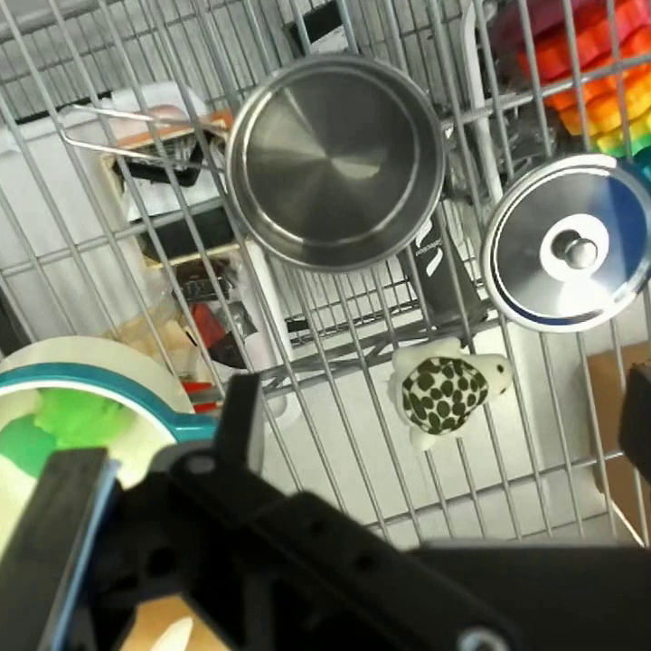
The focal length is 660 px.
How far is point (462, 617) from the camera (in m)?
0.073
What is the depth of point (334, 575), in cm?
8.2
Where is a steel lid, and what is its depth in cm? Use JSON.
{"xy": [571, 244], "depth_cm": 35.1}
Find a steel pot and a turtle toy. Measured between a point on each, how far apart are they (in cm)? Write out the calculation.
Steel pot: pixel (335, 162), depth ~ 31.9 cm
Turtle toy: pixel (444, 396), depth ~ 35.9 cm
Offset in the image plane ~ 13.1 cm
Depth offset = 35.9 - 31.9 = 4.0 cm
Total distance = sqrt(offset in the image plane**2 + depth offset**2) = sqrt(13.1**2 + 4.0**2) = 13.7 cm
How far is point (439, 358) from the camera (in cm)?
35.8
